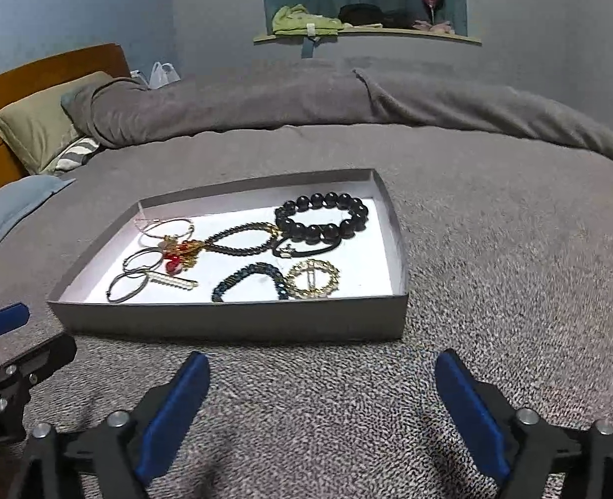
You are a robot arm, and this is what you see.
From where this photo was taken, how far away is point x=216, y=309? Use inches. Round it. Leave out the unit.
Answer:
7
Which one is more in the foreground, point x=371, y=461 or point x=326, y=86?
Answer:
point x=371, y=461
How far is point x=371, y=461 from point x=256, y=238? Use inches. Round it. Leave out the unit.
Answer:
9
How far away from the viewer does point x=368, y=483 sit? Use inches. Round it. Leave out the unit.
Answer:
4
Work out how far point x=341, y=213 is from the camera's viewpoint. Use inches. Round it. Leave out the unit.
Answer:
12
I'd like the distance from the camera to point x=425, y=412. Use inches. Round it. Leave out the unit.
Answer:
5
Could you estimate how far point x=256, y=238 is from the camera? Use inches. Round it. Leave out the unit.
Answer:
11
